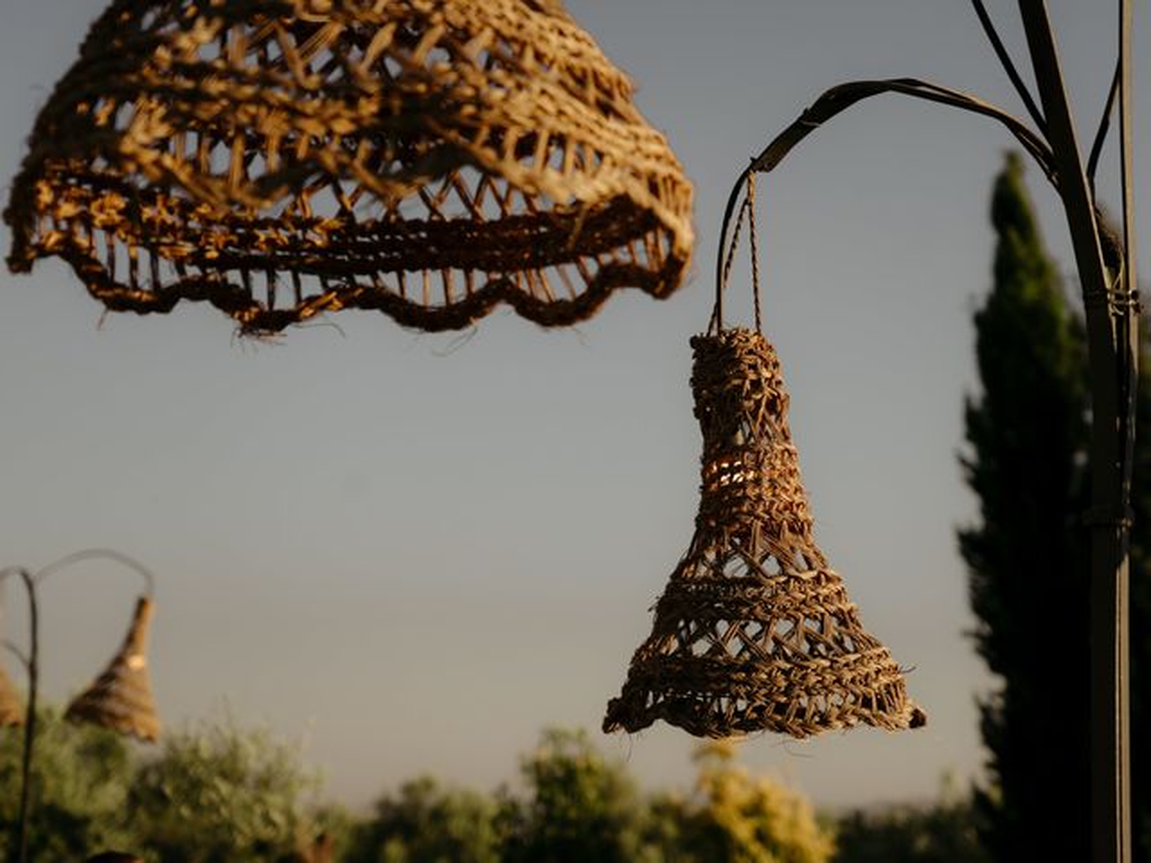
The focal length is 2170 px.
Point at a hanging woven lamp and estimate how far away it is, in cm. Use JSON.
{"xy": [756, 581], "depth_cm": 155.5}
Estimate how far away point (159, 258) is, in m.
1.747
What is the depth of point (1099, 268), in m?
1.630
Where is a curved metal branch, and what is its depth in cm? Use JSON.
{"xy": [864, 92], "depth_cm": 172.4}
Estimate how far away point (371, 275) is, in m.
1.826
